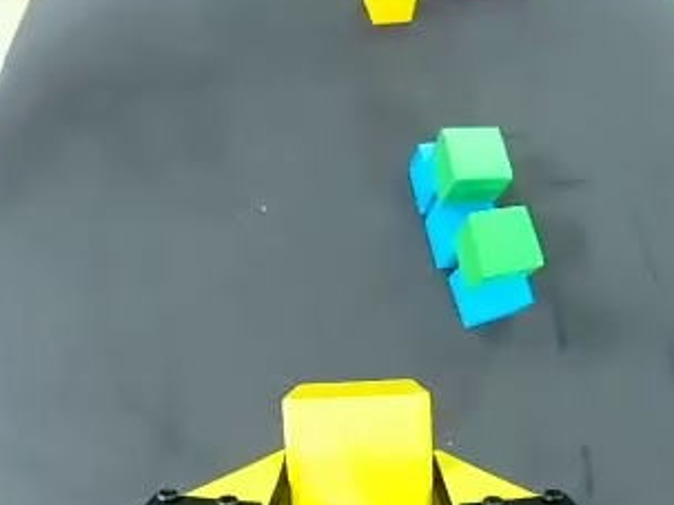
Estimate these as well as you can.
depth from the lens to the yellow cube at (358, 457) The camera is 10.1 cm from the yellow cube at (358, 457).
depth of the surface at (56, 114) The camera is 28.4 cm from the surface at (56, 114).
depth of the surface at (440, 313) The camera is 24.4 cm from the surface at (440, 313).
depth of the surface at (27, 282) The camera is 24.4 cm from the surface at (27, 282).
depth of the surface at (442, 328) The camera is 24.1 cm from the surface at (442, 328).
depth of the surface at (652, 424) The camera is 22.3 cm from the surface at (652, 424).
